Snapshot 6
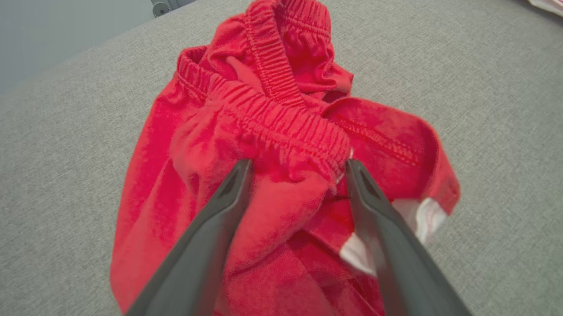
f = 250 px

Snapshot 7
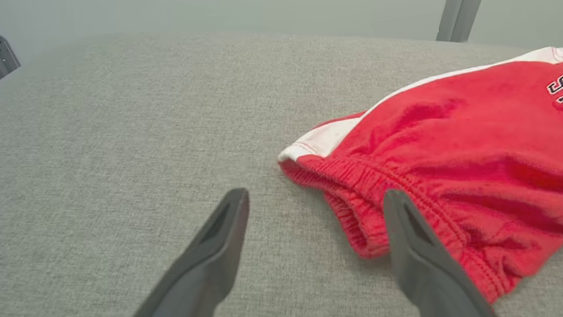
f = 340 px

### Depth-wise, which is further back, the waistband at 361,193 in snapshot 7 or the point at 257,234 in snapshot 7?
the point at 257,234 in snapshot 7

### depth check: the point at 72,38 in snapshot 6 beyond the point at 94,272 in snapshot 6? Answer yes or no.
yes

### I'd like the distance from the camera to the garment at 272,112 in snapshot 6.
About 10.4cm.

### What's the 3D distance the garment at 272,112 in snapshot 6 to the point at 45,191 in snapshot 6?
I get 17.5cm.

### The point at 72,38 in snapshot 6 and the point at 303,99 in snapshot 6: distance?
About 58.5cm.

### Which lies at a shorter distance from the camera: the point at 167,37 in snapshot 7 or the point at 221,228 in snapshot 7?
The point at 221,228 in snapshot 7, I think.

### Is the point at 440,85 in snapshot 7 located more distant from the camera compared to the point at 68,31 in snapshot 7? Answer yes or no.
no

